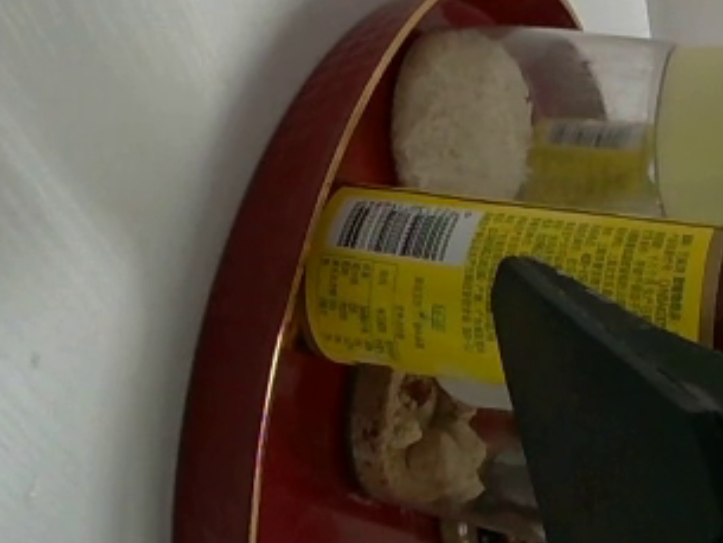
(1) What distance separates the spot at pixel (193,454) from the camera, in centimeters?
Solution: 21
(2) Would you say the spot at pixel (86,316) or the spot at pixel (608,363) is farther from the camera?
Solution: spot at pixel (86,316)
(3) Out of the spot at pixel (205,209) and the spot at pixel (41,88), which is closer in?
Solution: spot at pixel (41,88)
(4) What's the distance to the spot at pixel (693,484) from the camera position, in centimeters?
Solution: 8
(5) What's the range from the camera to the spot at pixel (683,454), in centimeters?
Solution: 9
